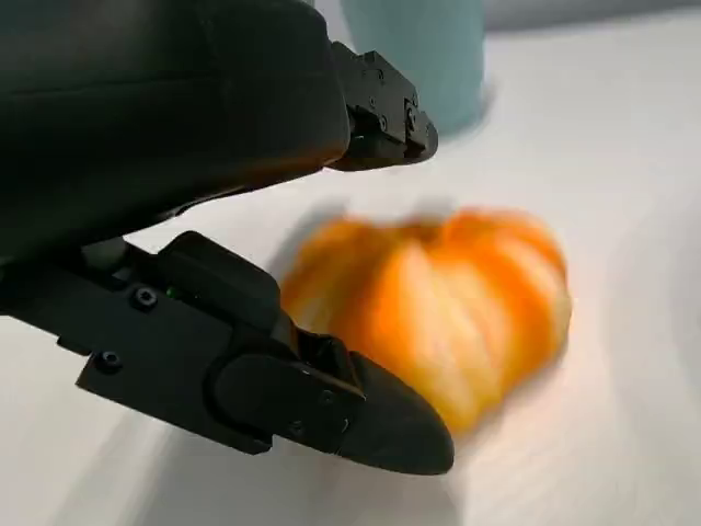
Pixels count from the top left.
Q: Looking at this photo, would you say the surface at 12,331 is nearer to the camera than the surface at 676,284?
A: nope
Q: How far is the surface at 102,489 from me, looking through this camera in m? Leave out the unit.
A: 0.159
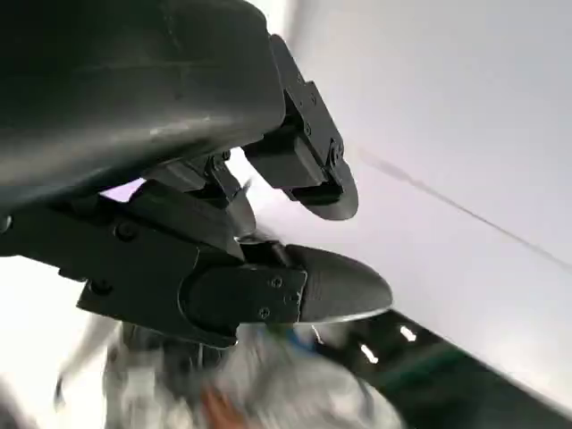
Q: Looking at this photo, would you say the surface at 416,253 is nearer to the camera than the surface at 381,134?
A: nope
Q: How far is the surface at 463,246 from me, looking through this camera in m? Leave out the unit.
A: 0.645
